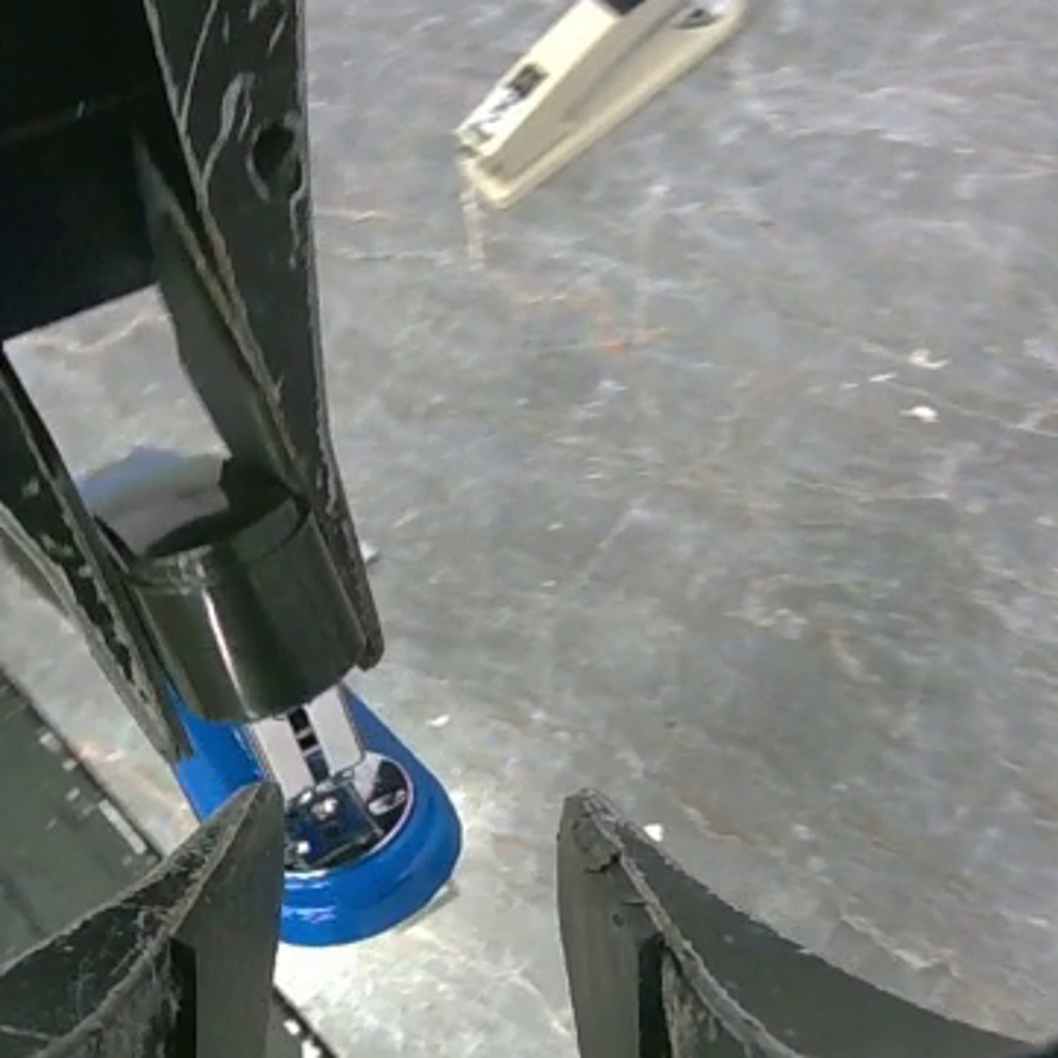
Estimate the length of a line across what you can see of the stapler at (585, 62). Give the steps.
Physical size ≈ 5.6 cm
Opposite edges: (555, 24), (628, 116)
Size in the image = √((628 - 555)² + (116 - 24)²) = 117 px
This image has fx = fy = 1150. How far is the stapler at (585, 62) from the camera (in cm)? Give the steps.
Depth = focal length · physical size / size in the image = 1150 · 5.6 / 117 = 55.0 cm
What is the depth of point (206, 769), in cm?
18.9
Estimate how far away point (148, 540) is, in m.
0.17
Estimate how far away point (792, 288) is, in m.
0.49
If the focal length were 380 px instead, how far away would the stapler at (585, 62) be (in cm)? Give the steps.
Depth = focal length · physical size / size in the image = 380 · 5.6 / 117 = 18.2 cm
